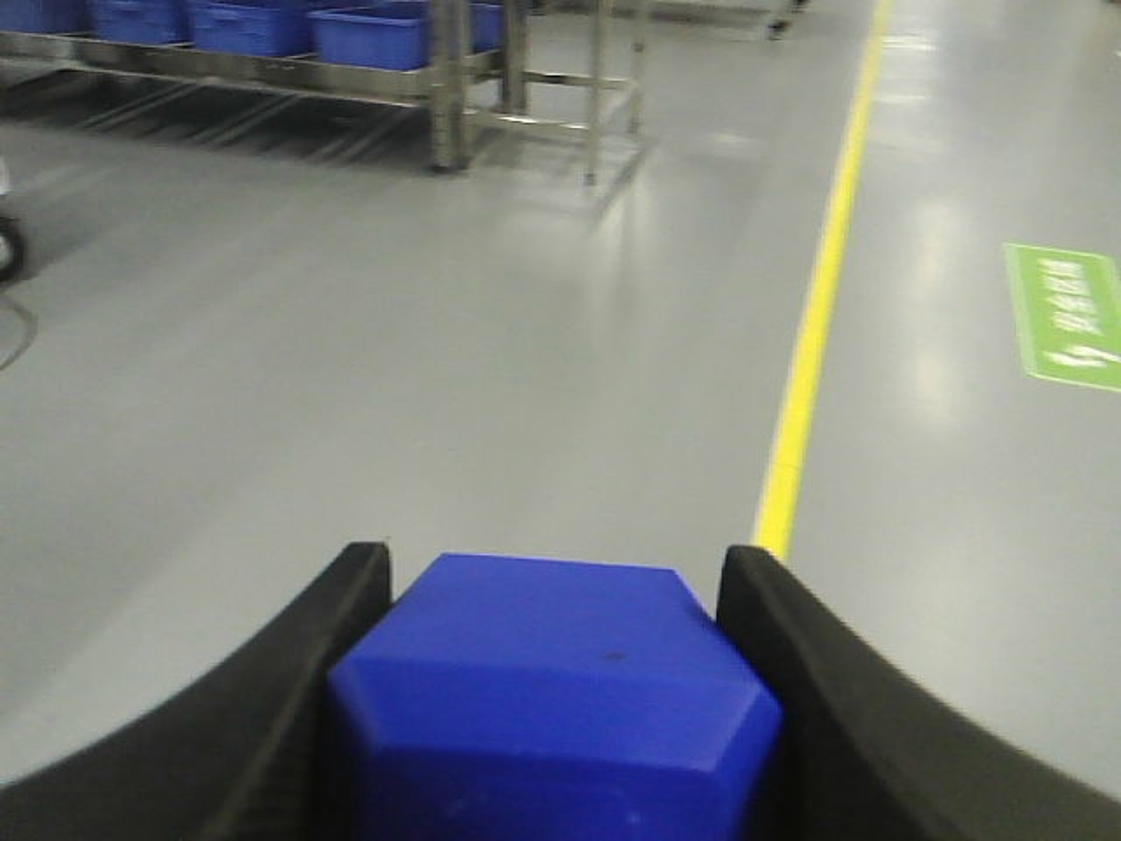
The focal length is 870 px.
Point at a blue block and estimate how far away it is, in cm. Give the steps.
Position in the image: (531, 699)
Endpoints: (331, 698), (773, 698)
Apparent size = 773 - 331 = 442 px
True size ≈ 4.7 cm
Depth = focal length · true size / apparent size = 870 · 4.7 / 442 = 9.3 cm
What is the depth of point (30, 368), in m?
1.987
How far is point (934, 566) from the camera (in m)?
1.521
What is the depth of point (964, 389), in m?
1.965
